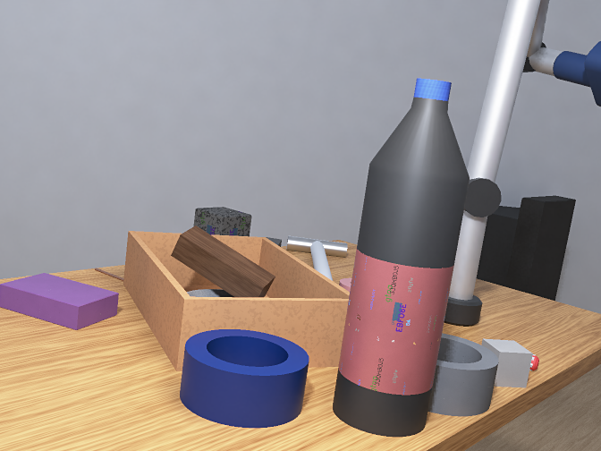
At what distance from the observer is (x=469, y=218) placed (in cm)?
99.7

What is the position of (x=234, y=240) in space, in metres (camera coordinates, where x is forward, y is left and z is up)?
(1.027, 0.093, -0.021)

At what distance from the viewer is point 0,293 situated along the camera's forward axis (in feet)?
2.696

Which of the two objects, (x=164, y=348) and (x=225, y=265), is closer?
(x=164, y=348)

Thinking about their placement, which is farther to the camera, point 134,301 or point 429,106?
point 134,301

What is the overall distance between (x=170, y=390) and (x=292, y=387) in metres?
0.121

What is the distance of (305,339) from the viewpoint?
2.518 feet

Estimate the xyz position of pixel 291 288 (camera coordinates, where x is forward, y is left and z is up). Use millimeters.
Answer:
(942, 12, -82)

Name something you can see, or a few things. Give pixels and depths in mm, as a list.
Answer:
- block (222, 264): 880 mm
- box (58, 301): 791 mm
- hammer (317, 251): 1246 mm

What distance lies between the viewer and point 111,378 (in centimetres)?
67.9

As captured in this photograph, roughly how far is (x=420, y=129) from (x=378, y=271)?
126 millimetres

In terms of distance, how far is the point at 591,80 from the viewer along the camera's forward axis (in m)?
1.107

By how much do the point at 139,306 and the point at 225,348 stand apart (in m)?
0.228

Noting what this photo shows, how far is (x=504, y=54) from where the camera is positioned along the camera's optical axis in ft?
3.149

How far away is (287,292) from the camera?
0.952m

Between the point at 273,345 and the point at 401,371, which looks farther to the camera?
the point at 273,345

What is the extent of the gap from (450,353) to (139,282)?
380 millimetres

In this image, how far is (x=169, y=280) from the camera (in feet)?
2.495
